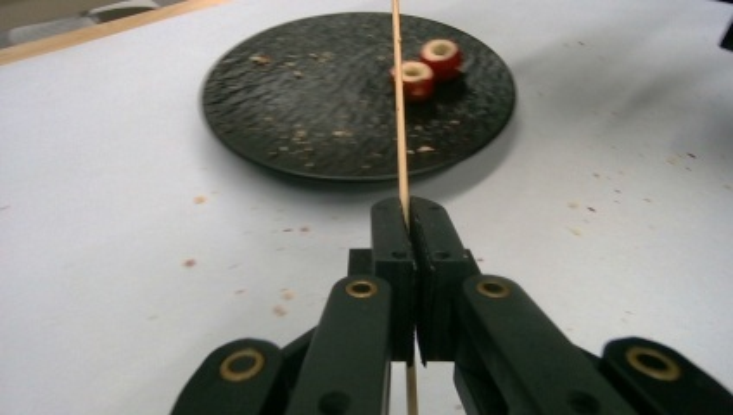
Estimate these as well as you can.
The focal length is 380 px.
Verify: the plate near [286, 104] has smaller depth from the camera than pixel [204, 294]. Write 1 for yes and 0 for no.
0
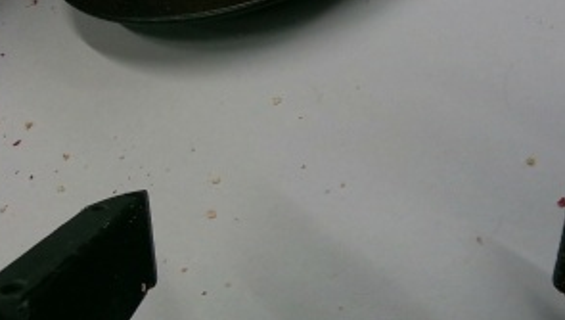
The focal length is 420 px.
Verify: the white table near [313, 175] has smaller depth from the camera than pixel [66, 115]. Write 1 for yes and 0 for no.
1
